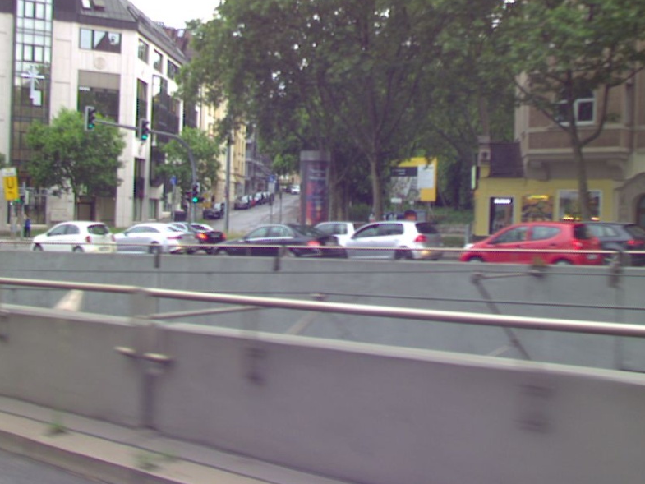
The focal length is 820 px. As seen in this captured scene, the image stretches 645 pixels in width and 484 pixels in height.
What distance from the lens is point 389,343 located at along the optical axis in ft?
48.1

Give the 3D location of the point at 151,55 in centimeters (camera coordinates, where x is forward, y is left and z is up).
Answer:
(7683, 1631, 1728)

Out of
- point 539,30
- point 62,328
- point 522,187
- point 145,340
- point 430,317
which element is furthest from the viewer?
point 522,187

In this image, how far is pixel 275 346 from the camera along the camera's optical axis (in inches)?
641

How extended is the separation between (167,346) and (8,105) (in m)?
54.9

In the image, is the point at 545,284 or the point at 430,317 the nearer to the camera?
the point at 545,284

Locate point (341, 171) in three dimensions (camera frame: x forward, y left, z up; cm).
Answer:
(5502, -126, 465)

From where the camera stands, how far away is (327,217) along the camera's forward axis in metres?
38.8

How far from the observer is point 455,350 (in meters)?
13.9

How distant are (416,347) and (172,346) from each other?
612 cm

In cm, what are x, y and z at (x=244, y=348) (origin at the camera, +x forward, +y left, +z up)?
(1666, 159, -210)

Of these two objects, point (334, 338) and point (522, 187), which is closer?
point (334, 338)

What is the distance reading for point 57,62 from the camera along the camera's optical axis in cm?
6818

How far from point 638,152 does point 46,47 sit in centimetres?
5003

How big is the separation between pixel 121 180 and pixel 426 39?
4698 cm

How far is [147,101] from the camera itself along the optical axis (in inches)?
2996

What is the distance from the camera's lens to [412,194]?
228 ft

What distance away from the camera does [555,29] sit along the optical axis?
24.1 meters

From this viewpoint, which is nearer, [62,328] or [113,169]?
[62,328]

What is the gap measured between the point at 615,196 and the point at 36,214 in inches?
1910

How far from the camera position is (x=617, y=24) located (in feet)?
77.6

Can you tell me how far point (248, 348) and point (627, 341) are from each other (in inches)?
291

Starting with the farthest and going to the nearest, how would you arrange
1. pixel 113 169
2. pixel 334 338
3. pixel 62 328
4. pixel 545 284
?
1. pixel 113 169
2. pixel 62 328
3. pixel 334 338
4. pixel 545 284
